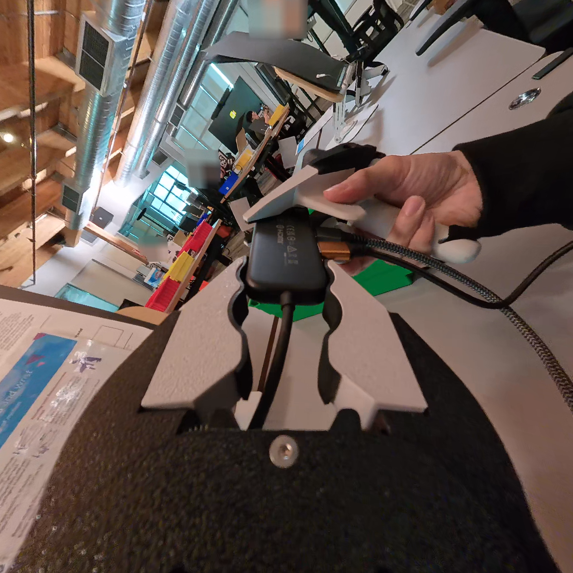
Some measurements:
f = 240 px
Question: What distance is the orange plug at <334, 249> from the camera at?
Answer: 15.4 cm

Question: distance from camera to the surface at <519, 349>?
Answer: 21.7 cm

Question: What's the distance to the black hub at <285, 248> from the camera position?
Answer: 13.4 cm

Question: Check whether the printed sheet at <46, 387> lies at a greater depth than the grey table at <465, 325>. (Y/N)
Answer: Y

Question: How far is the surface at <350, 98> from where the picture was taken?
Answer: 107.6 cm

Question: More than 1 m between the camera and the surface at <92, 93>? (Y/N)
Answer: Y

